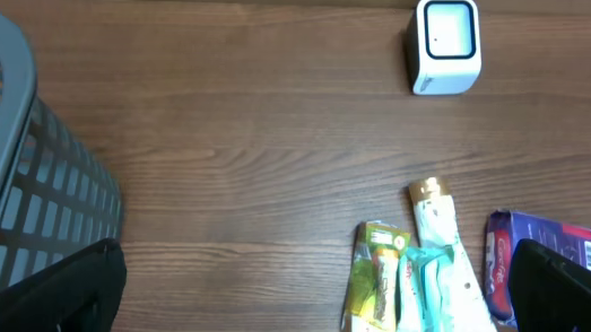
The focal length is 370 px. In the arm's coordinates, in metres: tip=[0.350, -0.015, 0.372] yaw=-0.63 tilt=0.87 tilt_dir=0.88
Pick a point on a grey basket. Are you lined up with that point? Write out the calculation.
Grey basket: at (34, 197)
Going straight down, the gripper lands at: (284, 284)
Offset right in the picture ≈ -0.185 m
Offset up in the picture ≈ 0.052 m
Picture right, in the arm's axes = (cos(yaw), sin(yaw)) = (cos(-0.63), sin(-0.63)) = (0.808, -0.589)
Picture up, in the arm's axes = (-sin(yaw), cos(yaw)) = (0.589, 0.808)
Move = offset right × picture right + offset up × picture up = -0.185 × (0.808, -0.589) + 0.052 × (0.589, 0.808) = (-0.119, 0.151) m
New position = tip + move = (0.350, -0.015) + (-0.119, 0.151) = (0.231, 0.136) m
Distance to move = √((-0.119)² + 0.151²) = 0.192 m
Lined up (within 0.02 m)? 0.192 ≥ 0.02, so no
